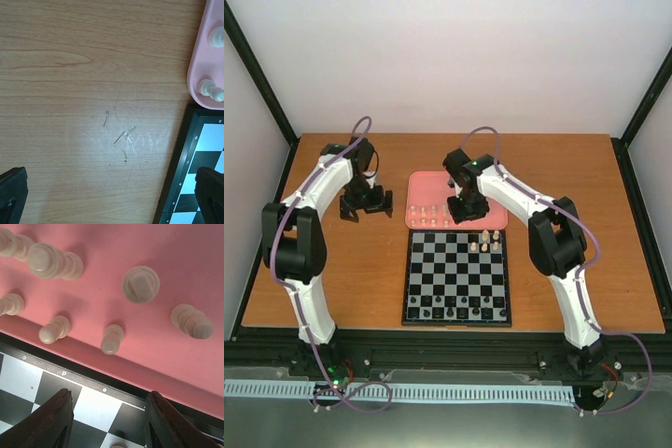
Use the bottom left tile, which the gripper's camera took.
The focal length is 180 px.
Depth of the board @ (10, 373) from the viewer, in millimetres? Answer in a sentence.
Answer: The camera is separated from the board @ (10, 373) by 138mm.
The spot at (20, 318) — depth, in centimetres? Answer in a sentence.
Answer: The estimated depth of the spot at (20, 318) from the camera is 13.7cm.
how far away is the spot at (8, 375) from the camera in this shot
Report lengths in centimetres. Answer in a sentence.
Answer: In this image, the depth of the spot at (8, 375) is roughly 13.9cm.
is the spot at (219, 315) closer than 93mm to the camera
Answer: No.
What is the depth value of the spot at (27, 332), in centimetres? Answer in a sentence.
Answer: Measured from the camera, the spot at (27, 332) is 13.2cm away.
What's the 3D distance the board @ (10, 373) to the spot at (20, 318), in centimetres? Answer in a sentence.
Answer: Taking depth into account, the board @ (10, 373) and the spot at (20, 318) are 4.3cm apart.
